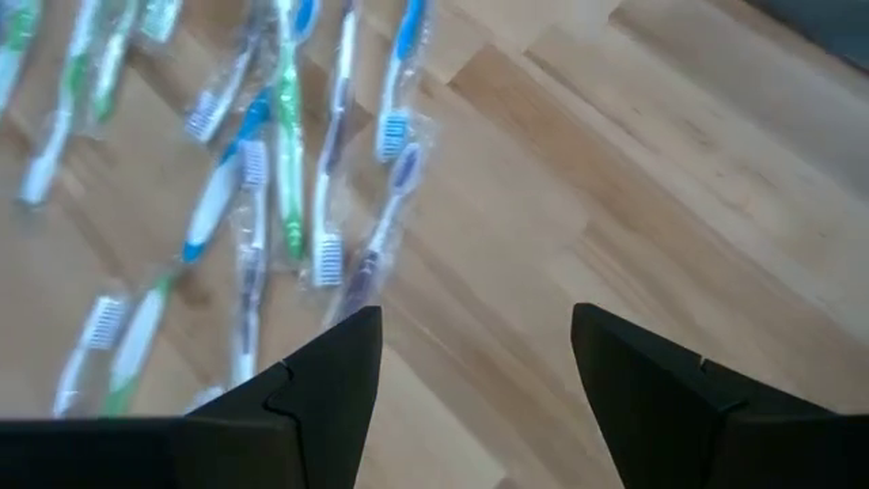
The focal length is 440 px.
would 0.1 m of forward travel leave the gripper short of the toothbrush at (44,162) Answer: yes
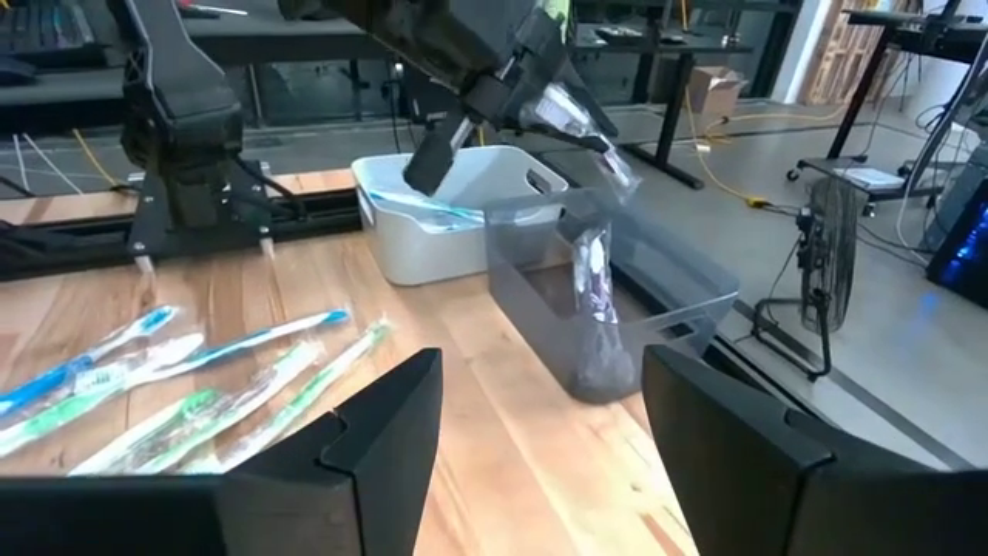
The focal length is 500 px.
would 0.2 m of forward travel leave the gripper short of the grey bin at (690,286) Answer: yes
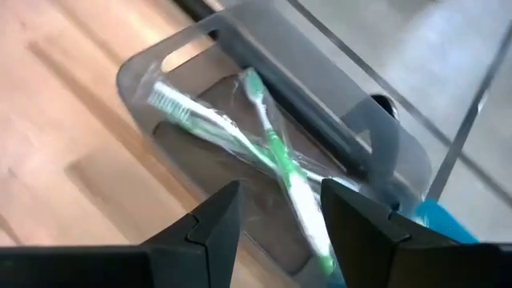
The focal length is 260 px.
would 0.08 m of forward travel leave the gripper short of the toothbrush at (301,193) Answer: no
